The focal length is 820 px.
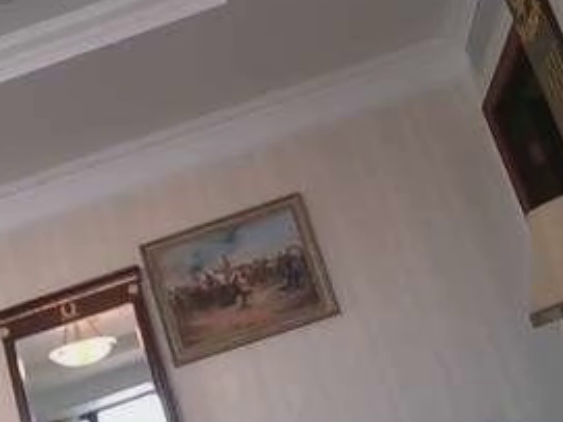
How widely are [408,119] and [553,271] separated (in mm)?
1643

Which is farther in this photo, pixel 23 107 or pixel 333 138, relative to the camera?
pixel 333 138

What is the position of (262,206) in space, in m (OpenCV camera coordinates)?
(-0.087, -0.017, 3.741)

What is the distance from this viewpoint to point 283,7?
3.166 metres

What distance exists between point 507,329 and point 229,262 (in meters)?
1.250

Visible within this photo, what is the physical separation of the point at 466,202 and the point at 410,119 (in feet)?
1.528

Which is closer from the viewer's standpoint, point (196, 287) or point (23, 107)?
point (23, 107)

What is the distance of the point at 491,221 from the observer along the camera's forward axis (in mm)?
3627

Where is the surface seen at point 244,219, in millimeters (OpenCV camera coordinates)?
(-172, 40, 3734)

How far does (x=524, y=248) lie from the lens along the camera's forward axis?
3581 millimetres

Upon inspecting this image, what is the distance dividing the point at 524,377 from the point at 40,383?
83.31 inches

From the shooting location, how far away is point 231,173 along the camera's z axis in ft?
12.482

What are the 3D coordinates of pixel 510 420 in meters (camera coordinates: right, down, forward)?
(0.955, 0.879, 3.384)

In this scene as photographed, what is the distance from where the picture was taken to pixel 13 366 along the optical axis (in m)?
3.613

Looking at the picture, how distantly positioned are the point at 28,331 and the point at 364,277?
1.547 metres

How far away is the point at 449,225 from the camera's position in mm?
3640

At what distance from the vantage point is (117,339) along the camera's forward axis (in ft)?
11.847

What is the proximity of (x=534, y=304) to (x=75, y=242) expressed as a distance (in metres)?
2.239

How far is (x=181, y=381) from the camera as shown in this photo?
3568 millimetres

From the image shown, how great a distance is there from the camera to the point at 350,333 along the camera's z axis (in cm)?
355.6
